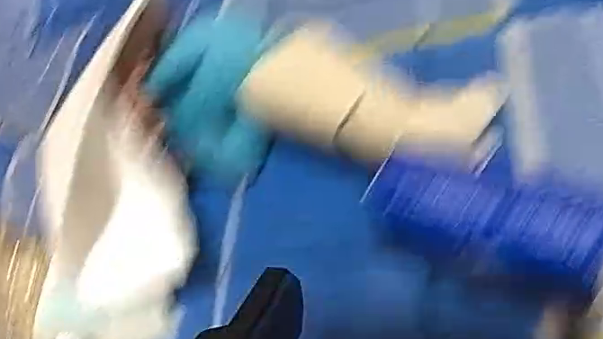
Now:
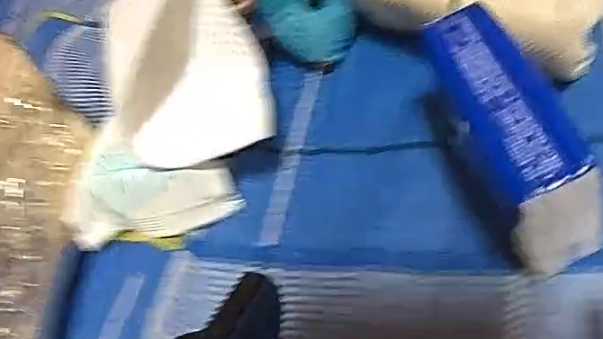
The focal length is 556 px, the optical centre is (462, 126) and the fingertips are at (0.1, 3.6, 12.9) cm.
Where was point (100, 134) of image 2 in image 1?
[49, 267]
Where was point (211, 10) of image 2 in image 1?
[130, 140]
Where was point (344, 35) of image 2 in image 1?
[257, 150]
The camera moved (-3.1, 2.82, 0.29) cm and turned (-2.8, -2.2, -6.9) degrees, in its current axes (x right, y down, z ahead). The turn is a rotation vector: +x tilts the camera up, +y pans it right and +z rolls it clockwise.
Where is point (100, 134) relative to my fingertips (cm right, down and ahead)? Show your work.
In image 1: (49, 267)
Lens distortion: too large to triangulate
Depth by eye ≈ 22.2 cm
Right of the camera ≈ -17.1 cm
Down from the camera ≈ 0.4 cm
From the fingertips = (right, down, depth) − fingertips = (-17.1, 0.4, 22.2) − (0.1, 3.6, 12.9) = (-17.2, -3.2, 9.3) cm
Between the fingers? no
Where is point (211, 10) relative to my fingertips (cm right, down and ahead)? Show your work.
In image 1: (130, 140)
Lens distortion: too large to triangulate
Depth by eye ≈ 19.8 cm
Right of the camera ≈ -9.8 cm
Down from the camera ≈ -4.5 cm
From the fingertips = (right, down, depth) − fingertips = (-9.8, -4.5, 19.8) − (0.1, 3.6, 12.9) = (-9.9, -8.1, 6.9) cm
Between the fingers? no
